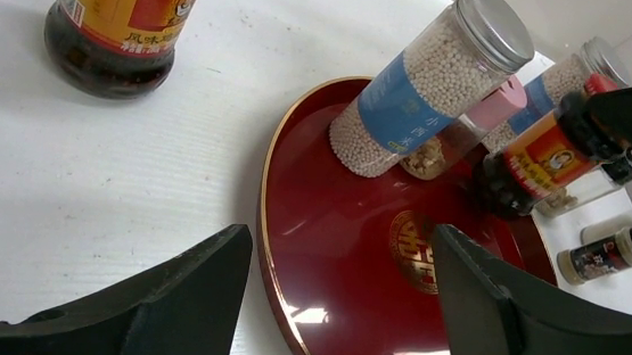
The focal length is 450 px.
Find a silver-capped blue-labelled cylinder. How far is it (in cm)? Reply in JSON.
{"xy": [436, 76], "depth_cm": 27.1}
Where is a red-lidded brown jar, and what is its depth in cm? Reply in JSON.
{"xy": [542, 163], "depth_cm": 35.5}
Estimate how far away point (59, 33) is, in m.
0.226
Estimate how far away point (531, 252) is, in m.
0.432
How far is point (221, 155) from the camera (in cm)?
28.6
